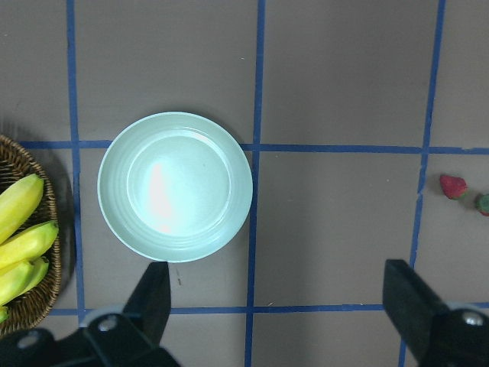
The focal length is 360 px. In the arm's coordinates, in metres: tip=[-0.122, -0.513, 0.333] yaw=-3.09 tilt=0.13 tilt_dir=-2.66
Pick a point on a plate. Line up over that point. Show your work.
Plate: pixel (176, 185)
Where the gripper would land: (235, 175)
Gap right in the image ≈ -0.081 m
Gap up in the image ≈ -0.012 m
Image right, in the arm's axes = (cos(yaw), sin(yaw)) = (cos(-3.09), sin(-3.09)) = (-0.999, -0.052)
Image up, in the arm's axes = (-sin(yaw), cos(yaw)) = (0.052, -0.999)
Move = gap right * image right + gap up * image up = -0.081 * (-0.999, -0.052) + (-0.012) * (0.052, -0.999) = (0.080, 0.016) m
Goal = tip + move = (-0.122, -0.513) + (0.080, 0.016) = (-0.042, -0.497) m
Distance to move = sqrt(0.080^2 + 0.016^2) = 0.082 m
Lined up before moving (within 0.02 m)? 0.082 >= 0.02, so no
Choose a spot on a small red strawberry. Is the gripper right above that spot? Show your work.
Small red strawberry: pixel (454, 186)
Where the gripper would land: (235, 175)
Gap right in the image ≈ 0.306 m
Gap up in the image ≈ -0.025 m
Image right, in the arm's axes = (cos(yaw), sin(yaw)) = (cos(-3.09), sin(-3.09)) = (-0.999, -0.052)
Image up, in the arm's axes = (-sin(yaw), cos(yaw)) = (0.052, -0.999)
Move = gap right * image right + gap up * image up = 0.306 * (-0.999, -0.052) + (-0.025) * (0.052, -0.999) = (-0.307, 0.009) m
Goal = tip + move = (-0.122, -0.513) + (-0.307, 0.009) = (-0.429, -0.504) m
Distance to move = sqrt((-0.307)^2 + 0.009^2) = 0.307 m
Lined up (within 0.02 m)? 0.307 >= 0.02, so no
